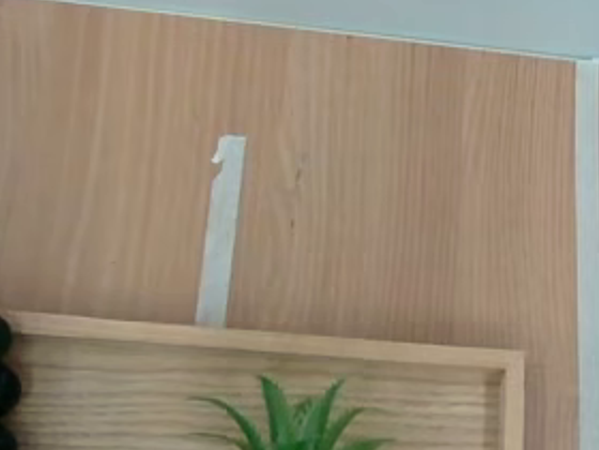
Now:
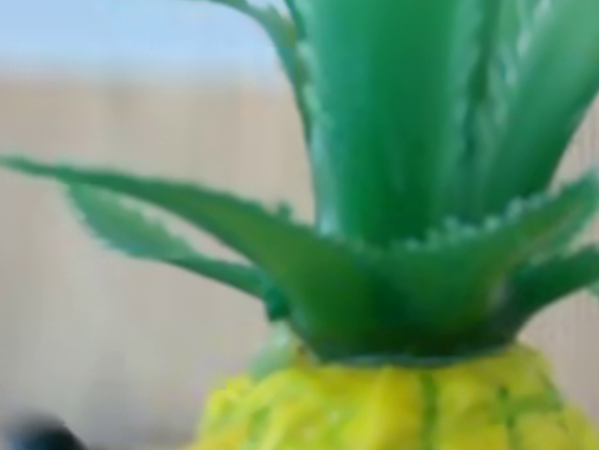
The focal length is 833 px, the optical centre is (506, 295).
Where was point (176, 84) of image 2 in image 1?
[36, 8]
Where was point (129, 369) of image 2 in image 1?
out of view
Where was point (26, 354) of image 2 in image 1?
out of view
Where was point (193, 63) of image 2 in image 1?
out of view
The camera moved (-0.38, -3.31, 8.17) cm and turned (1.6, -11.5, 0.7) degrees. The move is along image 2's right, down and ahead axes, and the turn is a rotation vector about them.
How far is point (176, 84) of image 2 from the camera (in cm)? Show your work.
Match in image 1: (36, 8)
Lens distortion: too large to triangulate
Estimated depth ≈ 33.0 cm
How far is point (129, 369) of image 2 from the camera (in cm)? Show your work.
Match in image 1: out of view, so can't triangulate
Estimated depth ≈ 29.7 cm
